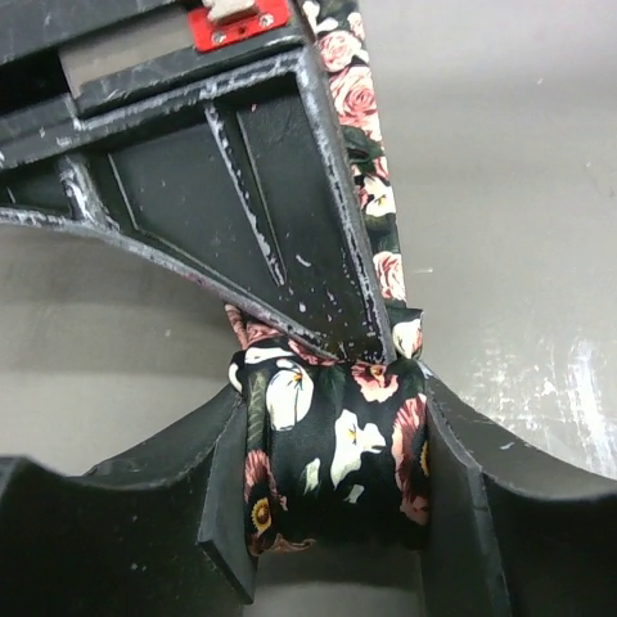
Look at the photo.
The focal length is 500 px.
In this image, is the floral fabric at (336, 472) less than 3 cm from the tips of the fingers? no
